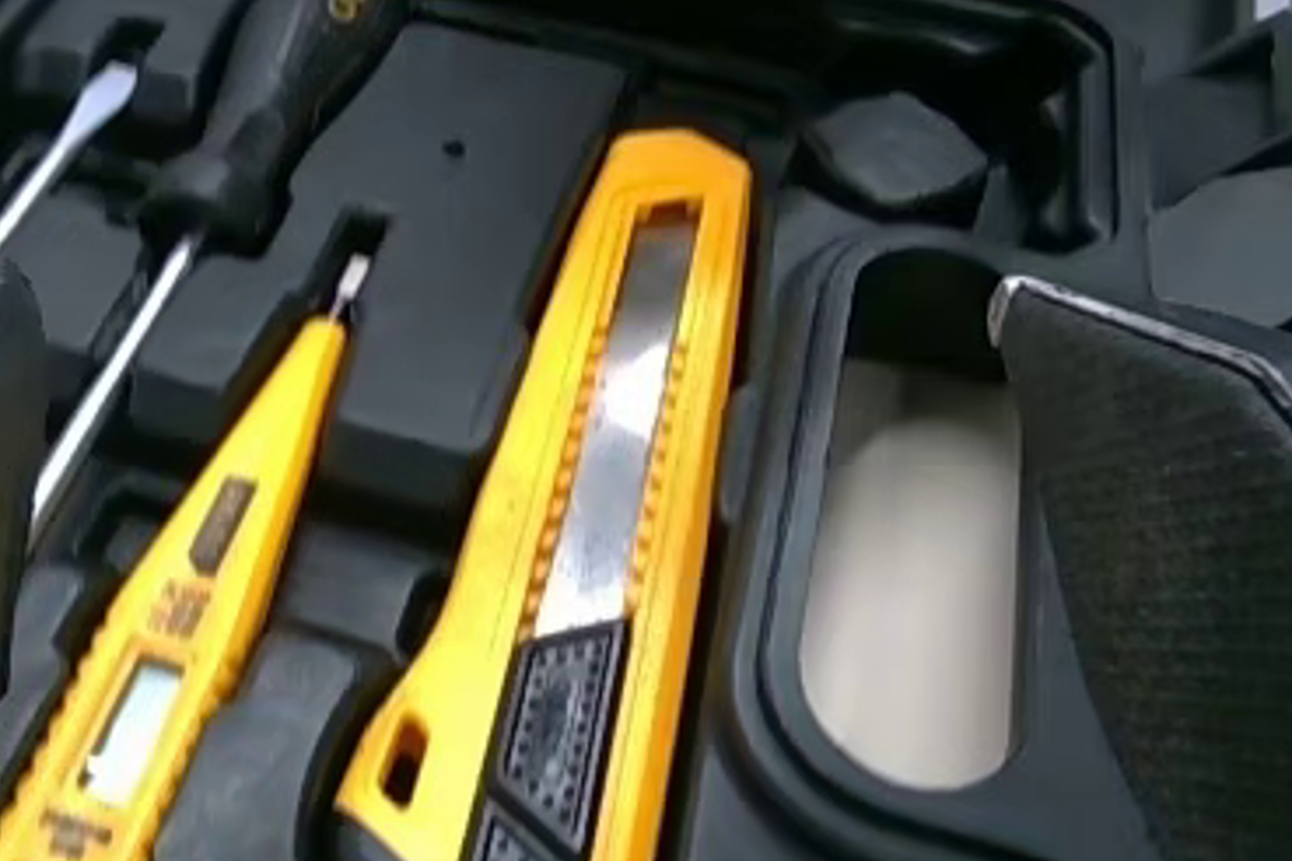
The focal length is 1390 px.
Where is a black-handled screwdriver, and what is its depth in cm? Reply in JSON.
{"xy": [327, 8], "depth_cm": 23.5}
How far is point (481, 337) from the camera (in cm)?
19.8
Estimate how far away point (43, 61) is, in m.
0.237
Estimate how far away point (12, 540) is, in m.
0.089
